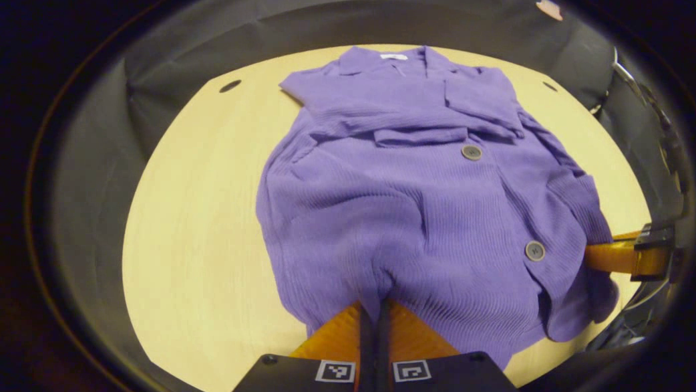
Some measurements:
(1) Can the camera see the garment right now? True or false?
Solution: true
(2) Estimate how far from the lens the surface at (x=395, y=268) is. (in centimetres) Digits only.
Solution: 13.7
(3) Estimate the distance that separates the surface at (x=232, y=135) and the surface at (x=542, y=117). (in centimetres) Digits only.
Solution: 51.7
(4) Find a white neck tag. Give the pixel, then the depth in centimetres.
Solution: (x=393, y=56), 34.5 centimetres
